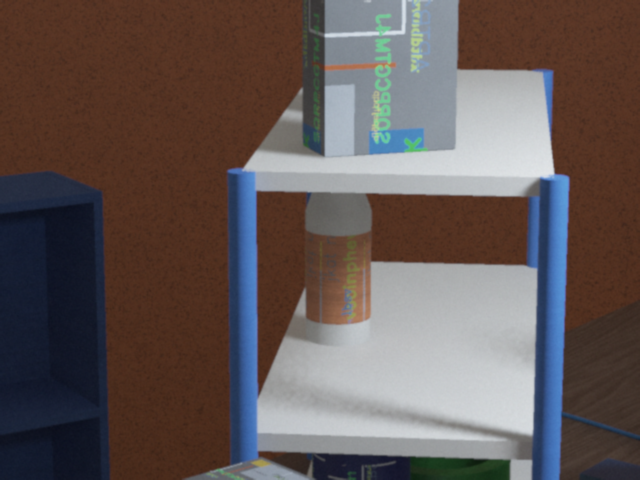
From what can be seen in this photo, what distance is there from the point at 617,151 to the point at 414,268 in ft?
7.25

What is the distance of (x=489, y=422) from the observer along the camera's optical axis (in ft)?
3.62

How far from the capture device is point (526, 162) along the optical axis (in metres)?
1.08

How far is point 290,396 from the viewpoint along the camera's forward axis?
1.15 meters

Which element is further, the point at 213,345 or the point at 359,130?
the point at 213,345

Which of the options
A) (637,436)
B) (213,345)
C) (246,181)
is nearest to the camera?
(246,181)

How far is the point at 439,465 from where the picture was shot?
1410 millimetres

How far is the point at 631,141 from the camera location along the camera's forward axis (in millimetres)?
3596

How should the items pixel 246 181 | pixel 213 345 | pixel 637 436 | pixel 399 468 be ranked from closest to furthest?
1. pixel 246 181
2. pixel 399 468
3. pixel 637 436
4. pixel 213 345

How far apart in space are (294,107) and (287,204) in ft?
8.26

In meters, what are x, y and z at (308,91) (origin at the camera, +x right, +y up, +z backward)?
(-0.007, 0.088, -1.108)

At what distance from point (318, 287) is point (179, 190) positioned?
2596 millimetres

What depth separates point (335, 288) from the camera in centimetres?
124.7

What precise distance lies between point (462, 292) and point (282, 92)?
7.774 ft

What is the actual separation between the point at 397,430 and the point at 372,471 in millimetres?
146

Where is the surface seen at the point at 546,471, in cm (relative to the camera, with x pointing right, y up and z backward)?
(12.9, -13.1, -106.5)

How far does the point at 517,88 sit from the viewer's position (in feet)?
4.43

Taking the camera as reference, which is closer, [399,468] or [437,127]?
[437,127]

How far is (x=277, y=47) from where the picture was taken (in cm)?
371.4

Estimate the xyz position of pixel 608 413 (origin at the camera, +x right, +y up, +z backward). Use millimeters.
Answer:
(252, -151, -1636)

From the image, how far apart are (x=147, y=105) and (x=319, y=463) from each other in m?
2.62

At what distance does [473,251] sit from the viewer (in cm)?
371.6

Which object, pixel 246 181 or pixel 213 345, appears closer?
pixel 246 181
